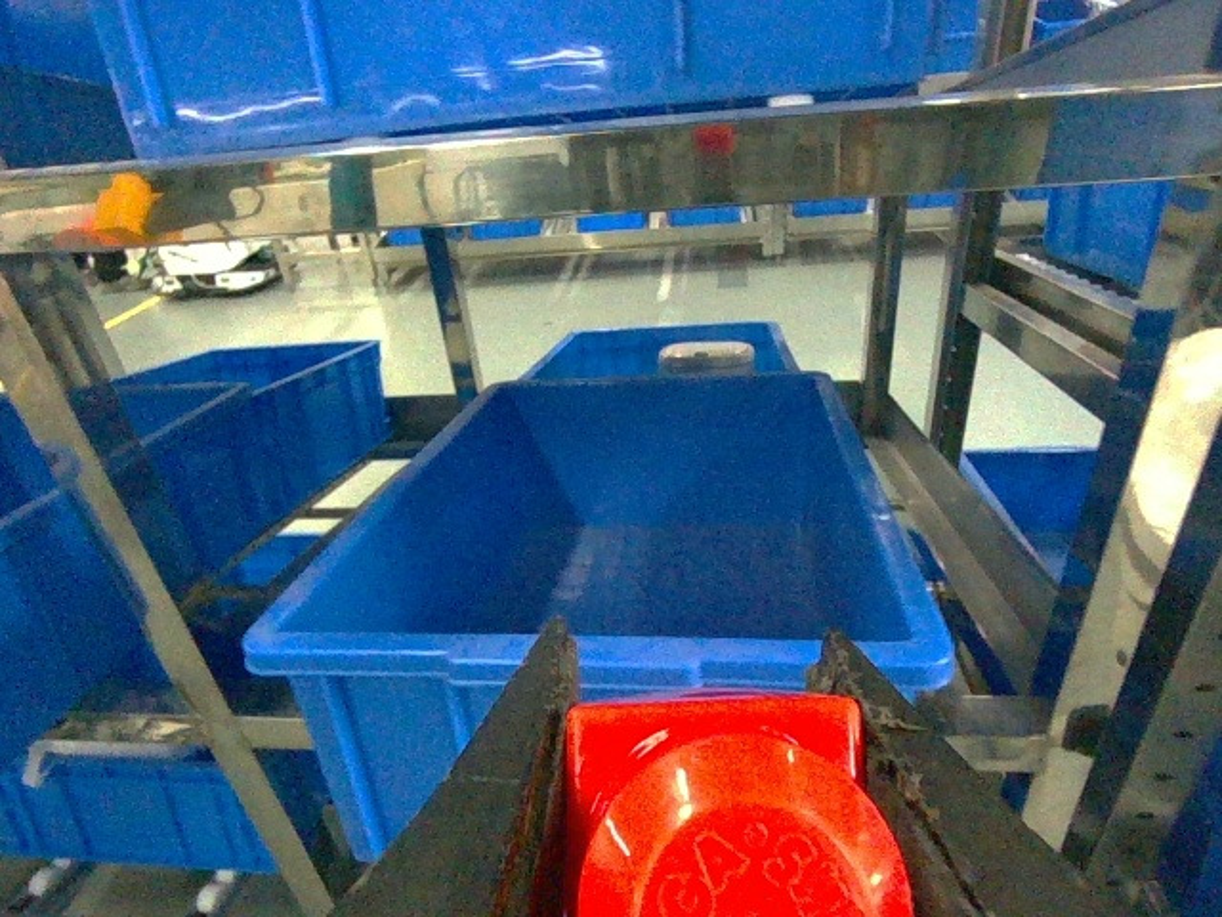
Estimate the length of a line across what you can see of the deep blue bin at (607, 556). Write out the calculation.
Real span ~ 40.5 cm
Edges: (248, 666), (876, 474)
Span in pixels = sqrt((876 - 248)**2 + (666 - 474)**2) = 657 px
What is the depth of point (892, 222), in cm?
101.6
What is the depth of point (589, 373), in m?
1.18
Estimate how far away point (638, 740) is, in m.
0.08
